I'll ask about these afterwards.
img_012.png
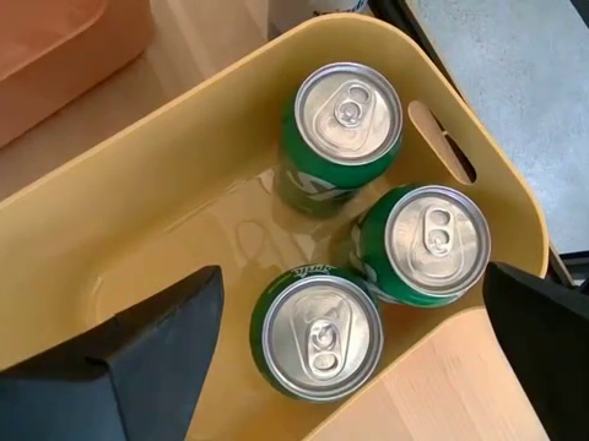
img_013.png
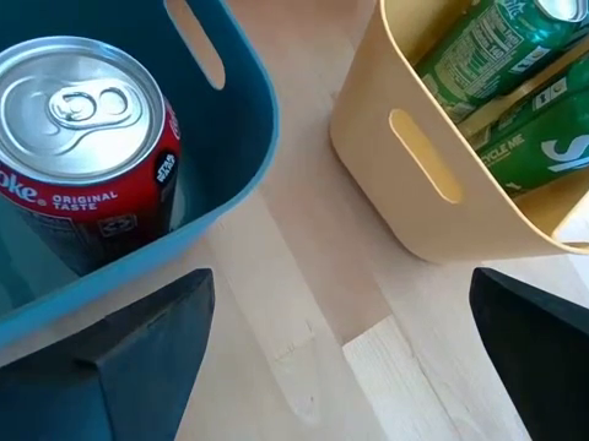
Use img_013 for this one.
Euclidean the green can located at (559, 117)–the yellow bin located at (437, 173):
10.1 centimeters
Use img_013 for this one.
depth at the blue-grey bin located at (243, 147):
19.5 centimeters
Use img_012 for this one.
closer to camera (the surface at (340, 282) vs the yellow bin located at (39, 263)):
the surface at (340, 282)
